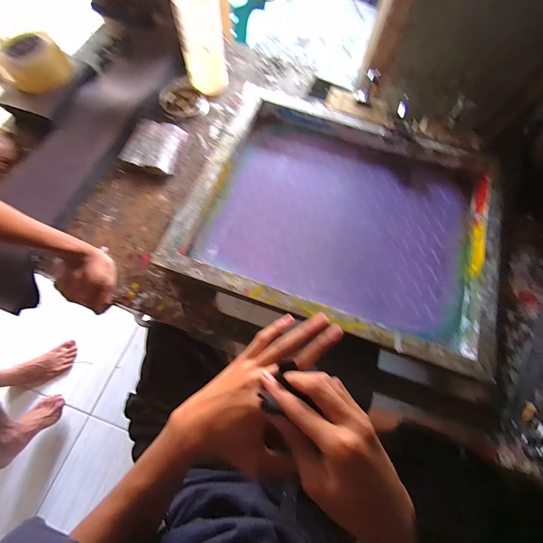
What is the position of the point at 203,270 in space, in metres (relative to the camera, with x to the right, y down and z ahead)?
(-0.109, -0.001, 0.422)

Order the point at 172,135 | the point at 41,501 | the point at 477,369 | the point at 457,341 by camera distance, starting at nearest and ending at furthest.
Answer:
the point at 477,369 → the point at 457,341 → the point at 172,135 → the point at 41,501

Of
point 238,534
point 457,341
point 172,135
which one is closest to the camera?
point 238,534

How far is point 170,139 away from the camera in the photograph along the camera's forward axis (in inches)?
20.98

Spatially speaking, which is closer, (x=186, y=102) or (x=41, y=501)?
(x=186, y=102)

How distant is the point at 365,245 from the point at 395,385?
29.4 centimetres

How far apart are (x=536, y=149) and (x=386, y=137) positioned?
0.276 m

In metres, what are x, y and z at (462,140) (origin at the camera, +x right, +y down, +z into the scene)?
(0.376, -0.257, 0.515)

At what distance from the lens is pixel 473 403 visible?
0.411m

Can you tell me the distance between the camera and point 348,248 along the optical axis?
1.588 feet

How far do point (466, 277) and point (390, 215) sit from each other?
17.0 cm

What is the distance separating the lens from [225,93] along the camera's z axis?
0.614 m

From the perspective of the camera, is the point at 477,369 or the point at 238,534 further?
the point at 477,369

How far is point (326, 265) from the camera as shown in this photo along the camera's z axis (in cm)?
47.2

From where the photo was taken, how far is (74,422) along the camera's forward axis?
35.05 inches

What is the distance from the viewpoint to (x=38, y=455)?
83.9cm

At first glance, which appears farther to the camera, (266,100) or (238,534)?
(266,100)

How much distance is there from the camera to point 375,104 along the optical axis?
54.6 centimetres

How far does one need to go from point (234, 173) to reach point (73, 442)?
1030mm

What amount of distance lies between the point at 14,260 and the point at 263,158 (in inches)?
19.06

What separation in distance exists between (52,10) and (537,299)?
9.169 ft

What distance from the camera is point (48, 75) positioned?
52.3 centimetres

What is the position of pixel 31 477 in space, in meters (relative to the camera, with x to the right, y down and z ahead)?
(-0.753, 0.644, 0.821)
